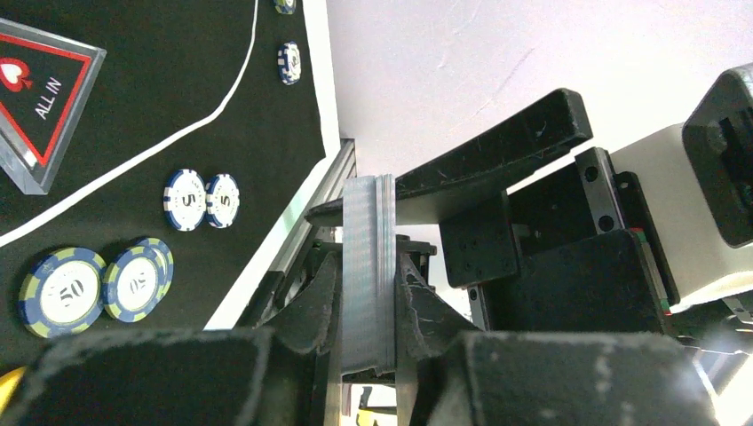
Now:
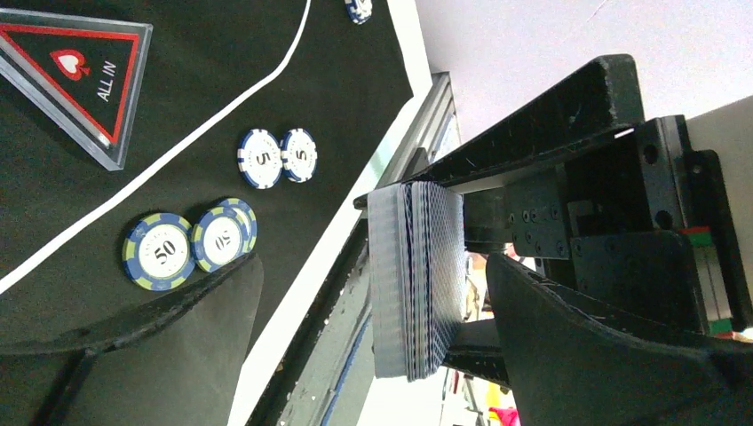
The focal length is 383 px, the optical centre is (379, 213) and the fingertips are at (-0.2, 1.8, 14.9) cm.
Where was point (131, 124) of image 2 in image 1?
[65, 147]
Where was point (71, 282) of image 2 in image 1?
out of view
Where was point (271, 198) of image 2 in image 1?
[190, 242]
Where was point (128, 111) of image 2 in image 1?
[63, 132]
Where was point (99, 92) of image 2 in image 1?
[37, 108]
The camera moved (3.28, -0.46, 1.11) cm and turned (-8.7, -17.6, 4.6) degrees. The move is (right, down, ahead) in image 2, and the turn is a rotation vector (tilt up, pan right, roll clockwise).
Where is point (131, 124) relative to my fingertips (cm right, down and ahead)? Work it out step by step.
Match in image 1: (65, 147)
Lens distortion: small
Corrected for the turn = (65, 147) rotated by (8.7, 17.6, -4.6) degrees = (215, 120)
Parallax in x = 215 - 131 = 84 px
Pixels from centre = 215 - 379 = -164 px
Depth = (focal length × move right - pixels from centre × move ahead) / parallax = (383 × 3.28 - (-164) × 1.11) / 84 = (1256.24 - (-182.04)) / 84 = 1438.28 / 84 = 17.1 cm
Right of the camera = (x - centre x) × depth / focal length = (131 - 379) × 17.1 / 383 = -11.1 cm
Down from the camera = (y - centre y) × depth / focal length = (124 - 213) × 17.1 / 383 = -4.0 cm
From the fingertips = (right, down, depth) - fingertips = (-11.1, -4.0, 17.1) - (-0.2, 1.8, 14.9) = (-10.9, -5.8, 2.2) cm
Between the fingers? no
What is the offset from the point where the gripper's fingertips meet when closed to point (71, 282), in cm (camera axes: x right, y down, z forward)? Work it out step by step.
Match in image 1: out of view, so can't triangulate
Estimated depth ≈ 15.9 cm
Right of the camera ≈ -13.0 cm
Down from the camera ≈ 2.9 cm
From the fingertips = (right, down, depth) - fingertips = (-13.0, 2.9, 15.9) - (-0.2, 1.8, 14.9) = (-12.8, 1.1, 1.0) cm
Between the fingers? no
